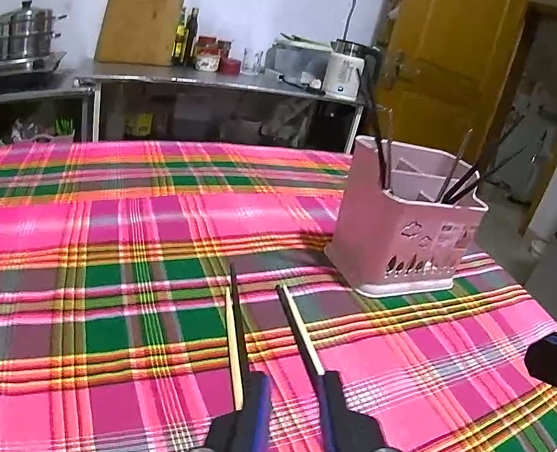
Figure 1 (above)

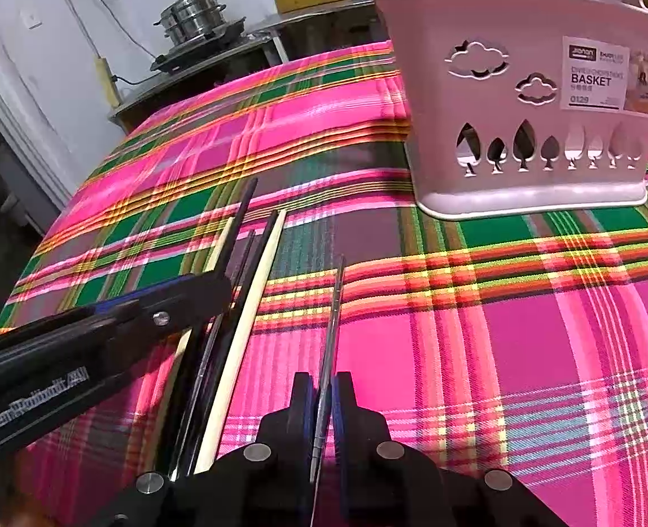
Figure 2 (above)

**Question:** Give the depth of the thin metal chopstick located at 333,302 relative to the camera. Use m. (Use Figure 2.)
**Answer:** 0.15

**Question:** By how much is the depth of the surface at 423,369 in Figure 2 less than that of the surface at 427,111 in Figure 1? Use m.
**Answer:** 1.64

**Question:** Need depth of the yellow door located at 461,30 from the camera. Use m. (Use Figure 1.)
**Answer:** 1.57

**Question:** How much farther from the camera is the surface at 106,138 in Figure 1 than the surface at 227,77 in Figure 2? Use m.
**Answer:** 0.32

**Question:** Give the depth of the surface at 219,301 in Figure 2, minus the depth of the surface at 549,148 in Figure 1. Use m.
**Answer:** -3.11

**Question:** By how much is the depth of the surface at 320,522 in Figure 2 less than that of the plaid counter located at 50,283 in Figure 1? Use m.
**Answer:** 0.22

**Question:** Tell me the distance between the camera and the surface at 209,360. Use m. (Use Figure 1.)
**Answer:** 0.28

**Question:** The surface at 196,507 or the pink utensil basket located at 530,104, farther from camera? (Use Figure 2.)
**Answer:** pink utensil basket located at 530,104

